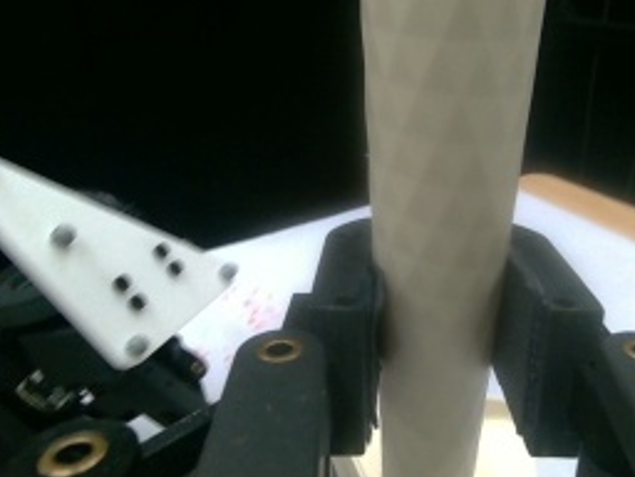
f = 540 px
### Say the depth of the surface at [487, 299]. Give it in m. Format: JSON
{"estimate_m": 0.084}

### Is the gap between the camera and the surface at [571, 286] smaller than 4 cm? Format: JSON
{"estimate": false}

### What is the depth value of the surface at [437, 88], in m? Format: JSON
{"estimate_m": 0.068}

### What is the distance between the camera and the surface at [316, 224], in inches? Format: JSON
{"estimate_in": 19.9}

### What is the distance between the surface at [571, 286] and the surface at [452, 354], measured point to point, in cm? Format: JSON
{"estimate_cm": 2.3}

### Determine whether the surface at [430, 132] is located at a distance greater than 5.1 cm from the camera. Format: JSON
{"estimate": true}

